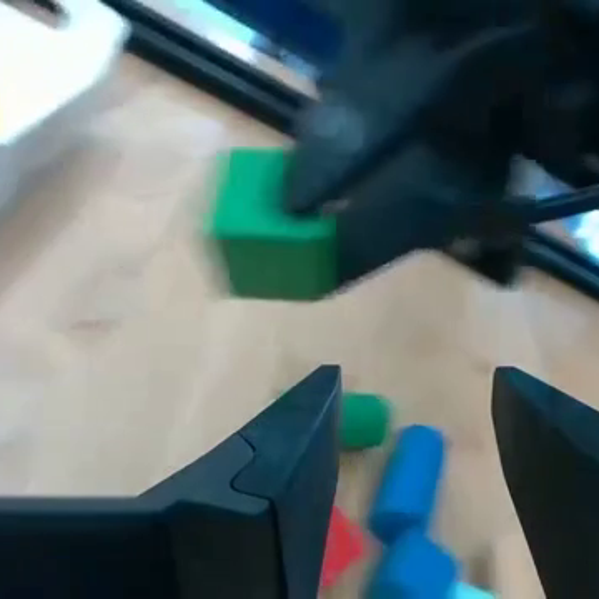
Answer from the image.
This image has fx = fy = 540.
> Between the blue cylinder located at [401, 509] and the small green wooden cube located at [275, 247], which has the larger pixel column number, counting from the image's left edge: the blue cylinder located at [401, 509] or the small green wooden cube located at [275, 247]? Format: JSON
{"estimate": "the blue cylinder"}
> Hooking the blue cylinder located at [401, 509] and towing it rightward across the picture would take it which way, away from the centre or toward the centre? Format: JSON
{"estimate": "away from the centre"}
